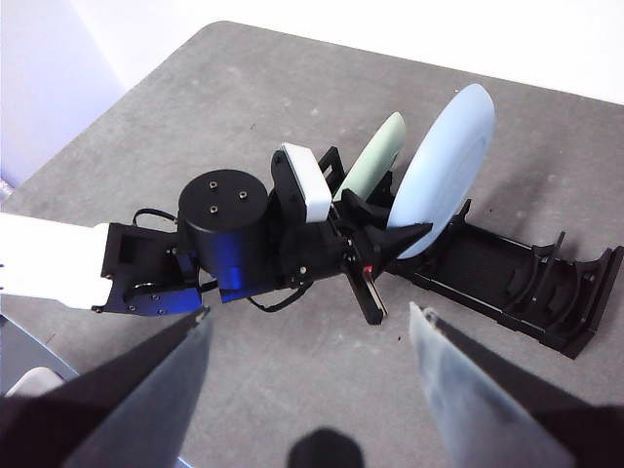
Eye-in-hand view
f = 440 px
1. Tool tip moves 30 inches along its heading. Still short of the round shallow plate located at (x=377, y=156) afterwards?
No.
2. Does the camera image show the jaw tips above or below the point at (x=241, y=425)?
The jaw tips appear above the point at (x=241, y=425) in the camera image.
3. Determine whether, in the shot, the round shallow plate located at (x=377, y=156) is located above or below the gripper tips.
The round shallow plate located at (x=377, y=156) appears above the gripper tips in the shot.
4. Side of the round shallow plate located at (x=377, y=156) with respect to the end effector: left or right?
The answer is right.
